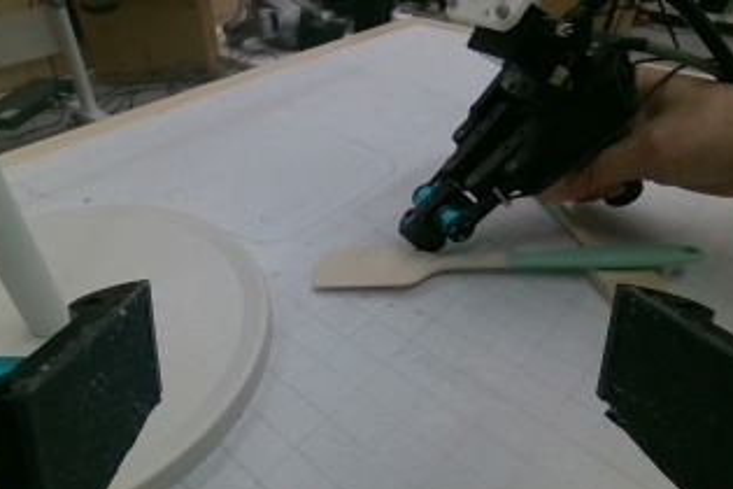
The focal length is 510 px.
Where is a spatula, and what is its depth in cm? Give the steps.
Location: (385, 264)
Edges: (315, 265), (657, 265)
Apparent size = 657 - 315 = 342 px
Physical size ≈ 18.7 cm
Distance from the camera = focal length × physical size / apparent size = 510 × 18.7 / 342 = 27.9 cm
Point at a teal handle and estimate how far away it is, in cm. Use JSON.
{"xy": [610, 257], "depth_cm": 26.9}
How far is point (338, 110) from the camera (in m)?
0.46
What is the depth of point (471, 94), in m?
0.48
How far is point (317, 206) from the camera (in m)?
0.34
